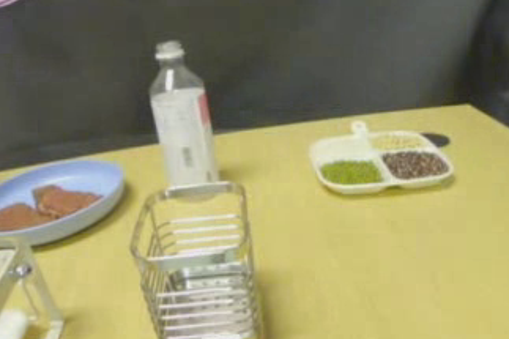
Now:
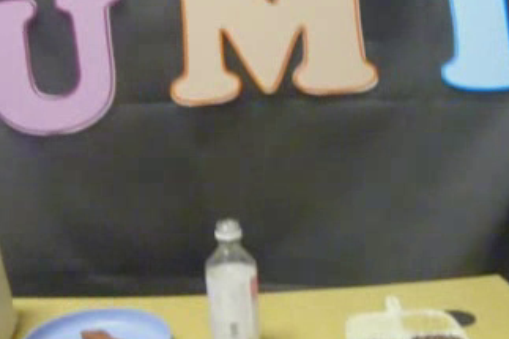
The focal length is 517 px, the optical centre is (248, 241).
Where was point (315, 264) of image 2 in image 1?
[275, 104]
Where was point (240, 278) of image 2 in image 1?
[187, 98]
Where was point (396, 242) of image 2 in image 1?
[357, 80]
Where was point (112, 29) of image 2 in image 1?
out of view
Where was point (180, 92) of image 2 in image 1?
out of view
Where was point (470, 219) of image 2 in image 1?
[433, 49]
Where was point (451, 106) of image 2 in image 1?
out of view
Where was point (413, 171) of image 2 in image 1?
[367, 7]
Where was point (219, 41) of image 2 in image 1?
out of view
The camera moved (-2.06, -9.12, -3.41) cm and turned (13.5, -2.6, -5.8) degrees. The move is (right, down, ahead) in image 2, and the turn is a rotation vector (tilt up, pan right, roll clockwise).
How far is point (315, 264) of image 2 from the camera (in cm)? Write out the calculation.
Same point in image 1: (275, 104)
Lens distortion: too large to triangulate
Depth by eye ≈ 90.8 cm
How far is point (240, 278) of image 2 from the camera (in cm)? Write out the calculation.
Same point in image 1: (187, 98)
Lens distortion: too large to triangulate
Depth by eye ≈ 59.6 cm
